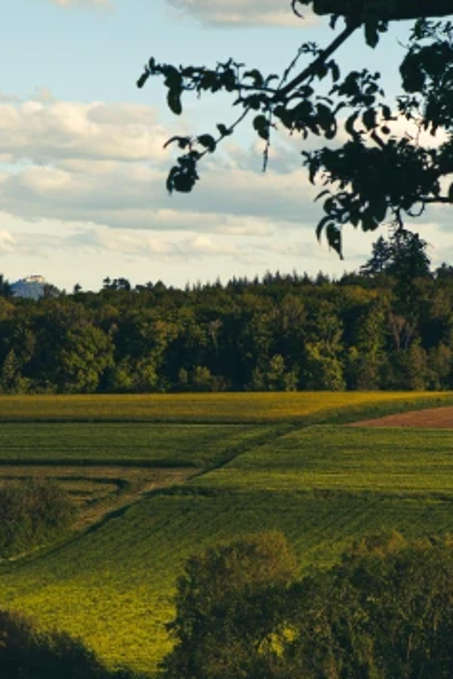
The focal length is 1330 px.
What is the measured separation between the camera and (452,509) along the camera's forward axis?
71.1m

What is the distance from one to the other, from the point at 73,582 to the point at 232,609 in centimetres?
1976

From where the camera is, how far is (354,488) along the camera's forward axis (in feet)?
255

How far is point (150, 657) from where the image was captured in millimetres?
49941

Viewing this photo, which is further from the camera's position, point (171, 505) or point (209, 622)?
point (171, 505)

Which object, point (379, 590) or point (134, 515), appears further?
point (134, 515)

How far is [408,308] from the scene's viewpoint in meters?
11.8

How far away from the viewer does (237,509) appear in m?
74.8

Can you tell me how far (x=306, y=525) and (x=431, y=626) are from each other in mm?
38680

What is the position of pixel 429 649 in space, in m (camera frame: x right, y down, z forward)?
(3.75, 5.74, 25.04)

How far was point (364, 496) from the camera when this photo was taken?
7581 centimetres

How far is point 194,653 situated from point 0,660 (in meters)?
6.36

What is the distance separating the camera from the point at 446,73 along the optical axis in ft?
24.9

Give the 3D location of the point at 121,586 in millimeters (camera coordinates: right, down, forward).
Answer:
(-4943, 11563, 62717)

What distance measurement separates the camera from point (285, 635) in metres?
46.9

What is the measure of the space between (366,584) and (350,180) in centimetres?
3528

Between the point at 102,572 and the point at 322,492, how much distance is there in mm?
16318

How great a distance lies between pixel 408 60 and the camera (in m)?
7.07

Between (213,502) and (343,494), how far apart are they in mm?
7467

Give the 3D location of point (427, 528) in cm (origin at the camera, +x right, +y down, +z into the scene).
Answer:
(1004, 947, 6746)
